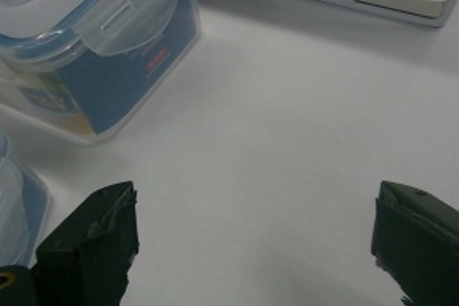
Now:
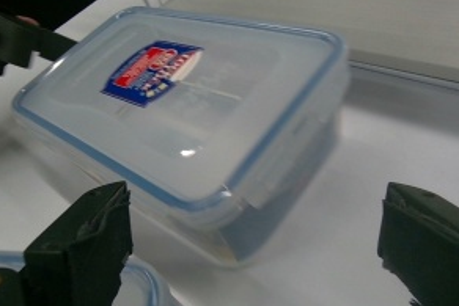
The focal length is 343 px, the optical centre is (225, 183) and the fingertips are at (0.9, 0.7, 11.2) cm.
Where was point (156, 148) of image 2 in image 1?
out of view
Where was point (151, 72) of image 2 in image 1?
out of view
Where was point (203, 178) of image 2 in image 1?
[36, 21]
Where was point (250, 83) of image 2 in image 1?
out of view
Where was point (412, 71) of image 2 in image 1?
out of view
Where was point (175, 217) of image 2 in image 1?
[7, 57]
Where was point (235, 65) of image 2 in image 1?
out of view
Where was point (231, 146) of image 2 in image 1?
out of view
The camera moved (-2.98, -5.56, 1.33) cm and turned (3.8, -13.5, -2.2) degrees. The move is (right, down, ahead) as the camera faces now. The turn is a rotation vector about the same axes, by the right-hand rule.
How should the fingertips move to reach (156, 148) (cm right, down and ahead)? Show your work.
Same point in image 1: out of view, so can't triangulate
Depth by eye ~ 15.8 cm
Right of the camera = (x - centre x) * depth / focal length = (156 - 225) * 15.8 / 343 = -3.2 cm
Down from the camera = (y - centre y) * depth / focal length = (148 - 183) * 15.8 / 343 = -1.6 cm
Offset = (right, down, depth) - fingertips = (-3.2, -1.6, 15.8) - (0.9, 0.7, 11.2) = (-4.1, -2.3, 4.6) cm
If I closed now, would that point be between the fingertips? no
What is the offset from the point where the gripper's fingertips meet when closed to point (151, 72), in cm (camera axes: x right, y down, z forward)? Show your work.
Same point in image 1: out of view, so can't triangulate
Depth by eye ~ 19.5 cm
Right of the camera = (x - centre x) * depth / focal length = (151 - 225) * 19.5 / 343 = -4.2 cm
Down from the camera = (y - centre y) * depth / focal length = (72 - 183) * 19.5 / 343 = -6.3 cm
Offset = (right, down, depth) - fingertips = (-4.2, -6.3, 19.5) - (0.9, 0.7, 11.2) = (-5.1, -7.0, 8.3) cm
If I closed now, would that point be between the fingertips? no
